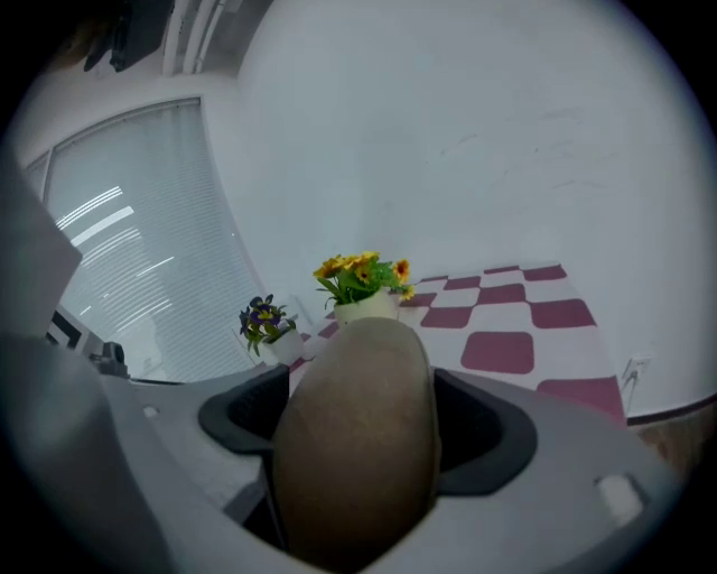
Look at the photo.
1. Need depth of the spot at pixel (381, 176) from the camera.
~44.8 cm
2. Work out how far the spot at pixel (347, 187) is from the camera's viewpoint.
~53.7 cm
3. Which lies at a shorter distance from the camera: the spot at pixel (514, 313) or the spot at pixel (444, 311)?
the spot at pixel (514, 313)
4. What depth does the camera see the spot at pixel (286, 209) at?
~72.6 cm
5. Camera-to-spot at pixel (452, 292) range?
~37.1 cm
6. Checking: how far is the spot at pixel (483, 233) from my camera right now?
~34.8 cm
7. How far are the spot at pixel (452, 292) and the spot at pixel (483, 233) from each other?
~16.4 cm
